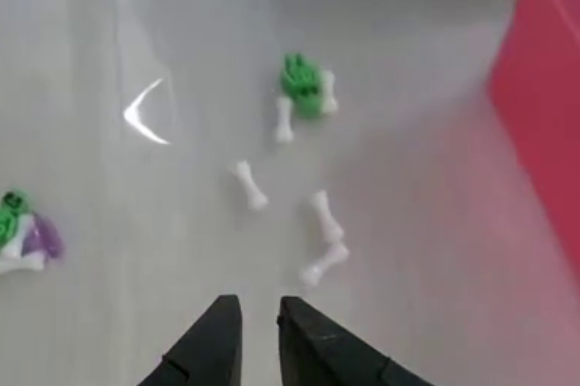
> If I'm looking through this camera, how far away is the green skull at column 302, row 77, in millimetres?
248 mm
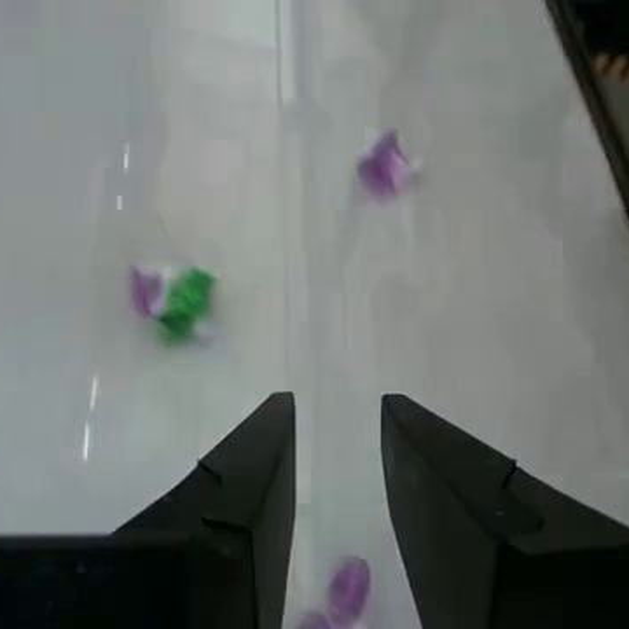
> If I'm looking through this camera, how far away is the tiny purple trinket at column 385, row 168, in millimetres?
311 mm
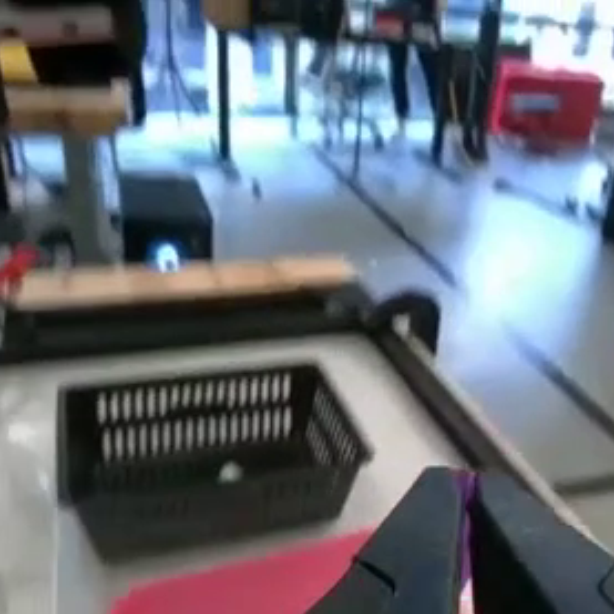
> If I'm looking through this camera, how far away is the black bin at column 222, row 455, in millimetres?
450 mm
